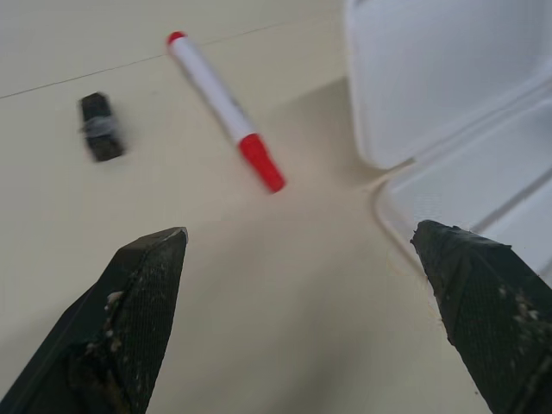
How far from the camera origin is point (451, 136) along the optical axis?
0.20 meters

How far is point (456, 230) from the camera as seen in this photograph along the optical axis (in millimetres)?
88

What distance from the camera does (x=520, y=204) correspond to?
19.2 centimetres

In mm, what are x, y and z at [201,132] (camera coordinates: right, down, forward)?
(-45, -46, 206)

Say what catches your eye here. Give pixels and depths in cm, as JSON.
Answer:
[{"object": "red marker", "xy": [225, 110], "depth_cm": 20.5}]

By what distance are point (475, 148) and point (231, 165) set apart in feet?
0.50

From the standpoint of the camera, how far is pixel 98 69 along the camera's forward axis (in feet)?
0.74

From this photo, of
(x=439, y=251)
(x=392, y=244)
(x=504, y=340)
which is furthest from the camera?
(x=392, y=244)

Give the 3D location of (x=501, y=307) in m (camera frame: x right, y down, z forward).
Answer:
(0.044, 0.019, 0.065)

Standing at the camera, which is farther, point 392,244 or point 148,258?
point 392,244

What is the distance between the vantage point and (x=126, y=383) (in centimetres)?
6.2

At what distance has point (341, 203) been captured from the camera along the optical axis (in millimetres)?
187

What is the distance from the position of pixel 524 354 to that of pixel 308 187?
139 mm

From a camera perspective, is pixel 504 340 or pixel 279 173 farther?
pixel 279 173

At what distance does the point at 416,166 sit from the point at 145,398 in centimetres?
18.1

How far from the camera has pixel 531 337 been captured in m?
0.06

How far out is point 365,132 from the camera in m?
0.16

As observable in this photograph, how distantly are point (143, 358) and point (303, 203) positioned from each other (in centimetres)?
12.8
